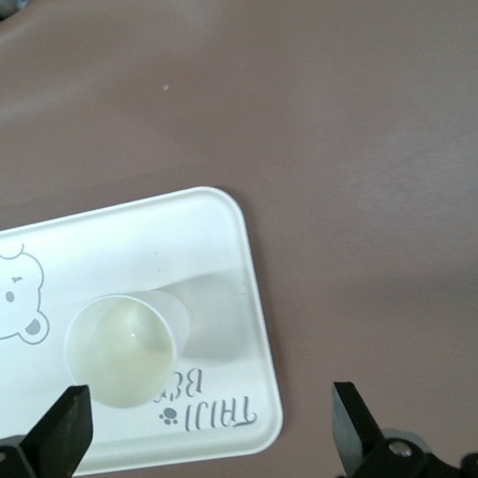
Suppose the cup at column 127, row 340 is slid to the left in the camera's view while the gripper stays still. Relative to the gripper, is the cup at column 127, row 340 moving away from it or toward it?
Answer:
away from it
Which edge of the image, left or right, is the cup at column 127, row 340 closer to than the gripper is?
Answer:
left
